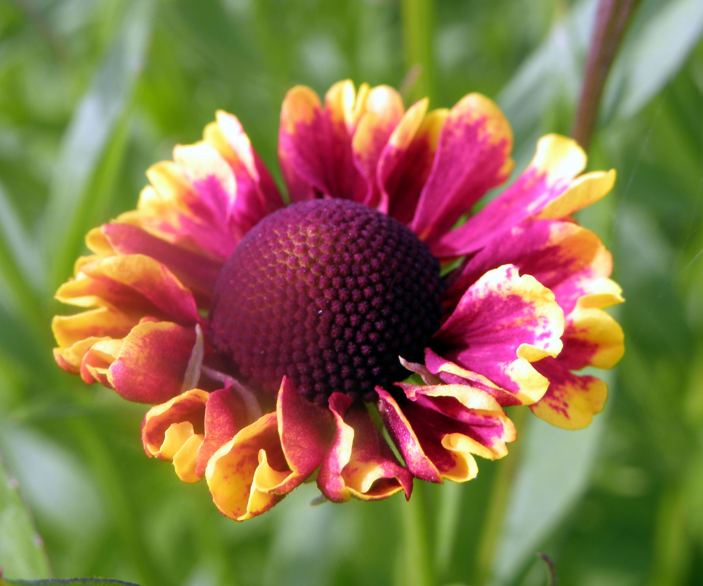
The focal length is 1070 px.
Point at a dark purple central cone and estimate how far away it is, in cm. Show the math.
Position in the image: (327, 300)
Opposite edges: (211, 322), (441, 280)
Size in the image = sqrt((441 - 211)**2 + (322 - 280)**2) = 234 px
Physical size ~ 1.9 cm
Distance = focal length * physical size / size in the image = 1070 * 1.9 / 234 = 8.7 cm
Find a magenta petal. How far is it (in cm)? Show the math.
Position in the image: (532, 196)
Opposite edges: (435, 254), (614, 172)
Size in the image = sqrt((614 - 435)**2 + (254 - 172)**2) = 197 px
Physical size ~ 1.7 cm
Distance = focal length * physical size / size in the image = 1070 * 1.7 / 197 = 9.2 cm
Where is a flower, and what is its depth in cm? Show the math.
Position in the image: (348, 300)
Opposite edges: (57, 343), (610, 259)
Size in the image = sqrt((610 - 57)**2 + (343 - 259)**2) = 559 px
Physical size ~ 4.5 cm
Distance = focal length * physical size / size in the image = 1070 * 4.5 / 559 = 8.6 cm
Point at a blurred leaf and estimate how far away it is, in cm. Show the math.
Position in the image: (543, 490)
Opposite edges: (498, 583), (601, 374)
Size in the image = sqrt((601 - 498)**2 + (583 - 374)**2) = 233 px
Physical size ~ 2.6 cm
Distance = focal length * physical size / size in the image = 1070 * 2.6 / 233 = 11.9 cm
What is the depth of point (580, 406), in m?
0.08
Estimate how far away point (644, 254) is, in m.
0.16
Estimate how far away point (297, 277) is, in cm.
8.6
